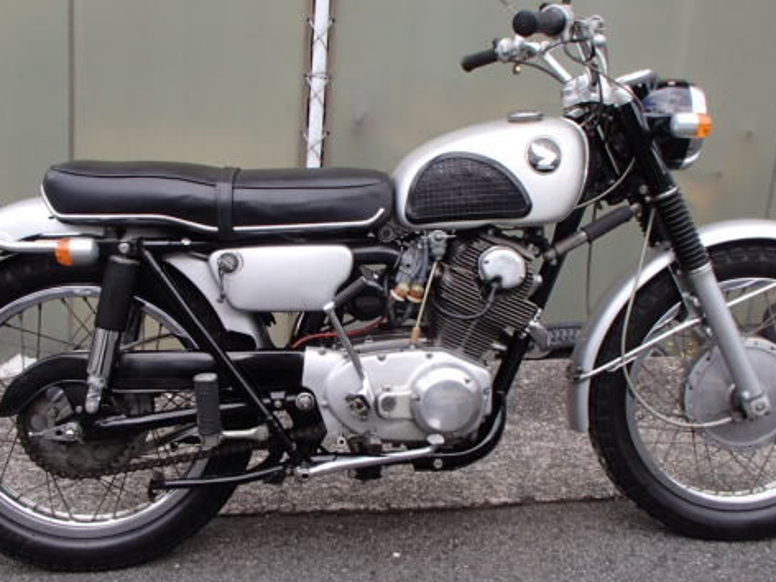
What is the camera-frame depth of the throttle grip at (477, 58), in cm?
200.7
